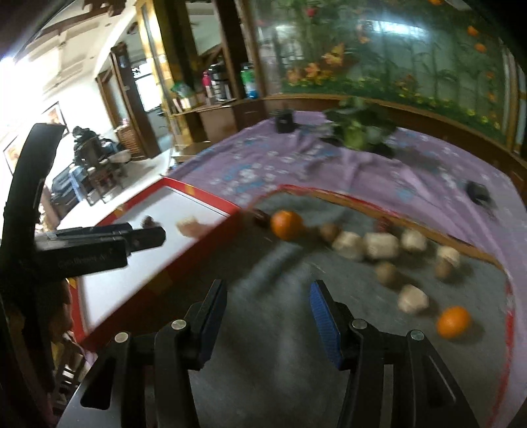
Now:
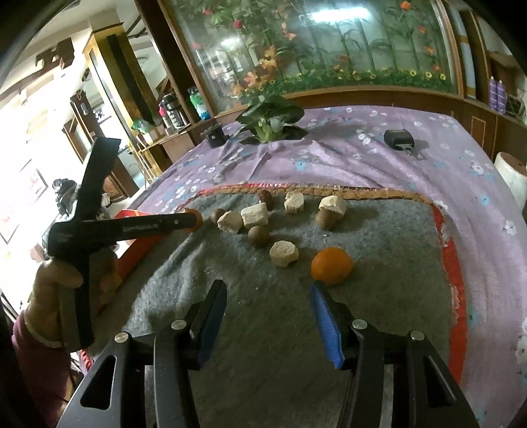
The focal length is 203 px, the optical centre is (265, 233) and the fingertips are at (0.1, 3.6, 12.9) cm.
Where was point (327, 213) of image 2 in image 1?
[448, 266]
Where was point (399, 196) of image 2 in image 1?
[489, 260]
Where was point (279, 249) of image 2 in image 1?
[416, 297]
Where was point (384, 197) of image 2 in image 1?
[479, 258]
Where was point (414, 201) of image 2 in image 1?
[497, 268]
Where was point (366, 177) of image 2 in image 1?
[462, 229]
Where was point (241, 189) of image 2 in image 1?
[347, 201]
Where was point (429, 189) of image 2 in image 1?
[501, 255]
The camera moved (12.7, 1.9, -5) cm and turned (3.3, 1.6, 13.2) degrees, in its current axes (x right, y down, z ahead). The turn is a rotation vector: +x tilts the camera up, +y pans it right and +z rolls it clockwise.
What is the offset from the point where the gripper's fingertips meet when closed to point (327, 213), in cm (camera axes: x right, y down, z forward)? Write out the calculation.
Match in image 1: (448, 266)
Lens distortion: too large to triangulate
Depth by eye ≈ 19.9 cm
Right of the camera ≈ 6.3 cm
Down from the camera ≈ -2.0 cm
Offset = (right, down, depth) - fingertips = (6.3, -2.0, 19.9) - (0.1, 3.6, 12.9) = (6.2, -5.6, 7.0) cm
Between the fingers? no
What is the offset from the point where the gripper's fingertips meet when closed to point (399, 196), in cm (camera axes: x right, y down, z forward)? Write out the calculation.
Match in image 1: (489, 260)
Lens distortion: too large to triangulate
Depth by eye ≈ 18.9 cm
Right of the camera ≈ 15.0 cm
Down from the camera ≈ -4.2 cm
Offset = (right, down, depth) - fingertips = (15.0, -4.2, 18.9) - (0.1, 3.6, 12.9) = (14.9, -7.8, 6.0) cm
Between the fingers? no
